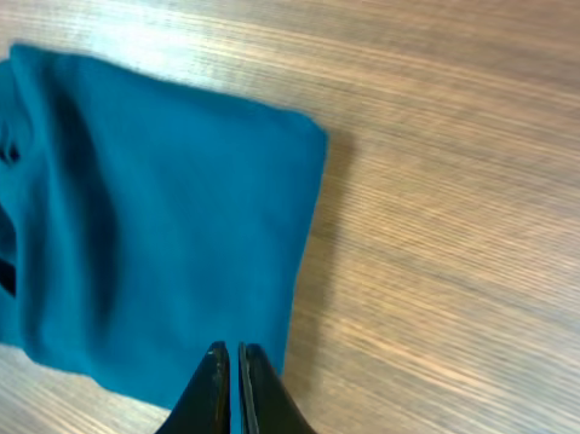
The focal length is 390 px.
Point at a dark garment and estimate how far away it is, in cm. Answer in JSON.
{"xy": [88, 192], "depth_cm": 25.3}
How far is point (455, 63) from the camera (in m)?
0.186
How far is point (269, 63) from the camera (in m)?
0.214
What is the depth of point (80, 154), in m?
0.252
